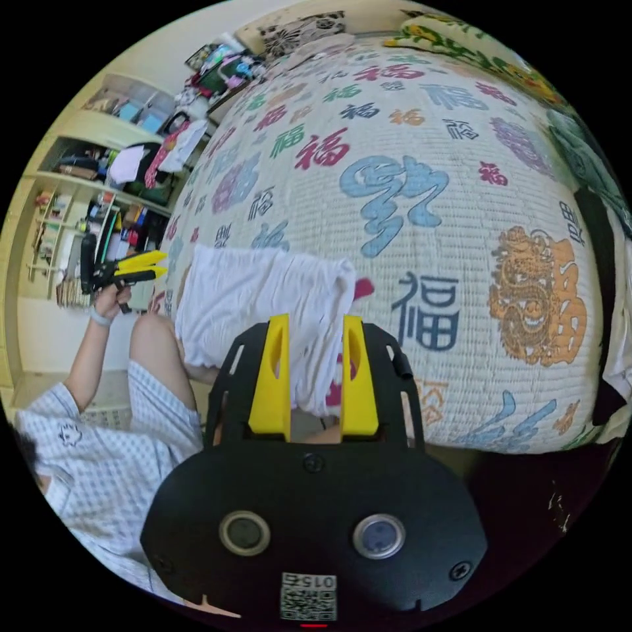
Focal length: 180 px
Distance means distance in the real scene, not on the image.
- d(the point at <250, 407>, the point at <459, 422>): 19.3cm.
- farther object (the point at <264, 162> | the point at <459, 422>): The point at <264, 162>.
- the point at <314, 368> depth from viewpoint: 19.8cm.
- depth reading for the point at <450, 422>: 13.9cm.
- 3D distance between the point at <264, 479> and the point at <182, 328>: 43.4cm.
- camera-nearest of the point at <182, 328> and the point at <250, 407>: The point at <250, 407>.
